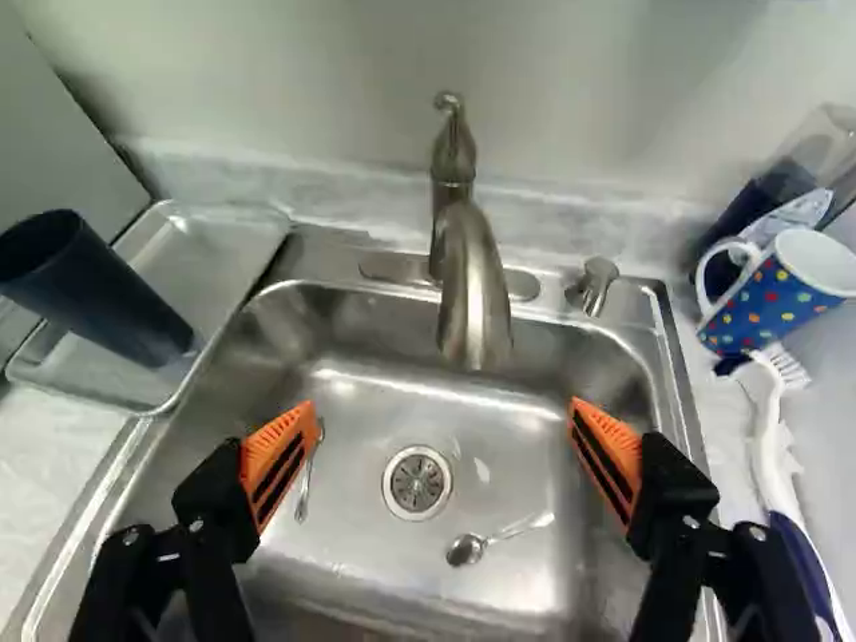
**Down or up in the picture: which way must the faucet near column 474, row 328 go to end up at the round drain near column 417, row 475?
A: up
B: down**
B

**As seen in the frame, should the round drain near column 417, row 475 be carried up or down to reach the metal tray near column 201, row 254?
A: down
B: up**
B

**Assuming the camera doesn't move, which way should the metal tray near column 201, row 254 be pushed sideways so it sits in the horizontal centre of the image?
A: right
B: left**
A

**Horizontally in the photo, is the path from the metal tray near column 201, row 254 to the round drain near column 417, row 475 to the right or to the left?
A: right
B: left**
A

**depth check: moving the blue dotted mug near column 795, row 280 to the metal tray near column 201, row 254, does it go closer to the camera or farther from it?
A: farther
B: closer**
A

**Pretend the robot grabs the faucet near column 474, row 328 and brings it to the metal tray near column 201, row 254. Does the gripper carry it left or right in the frame?
A: left
B: right**
A

**The round drain near column 417, row 475 doesn't move. Which way, right or left, does the blue dotted mug near column 795, row 280 need to travel in the image to reach it?
A: left
B: right**
A

**Which is it for the round drain near column 417, row 475 to reach the blue dotted mug near column 795, row 280: farther from the camera, or closer to it?
A: farther
B: closer**
B

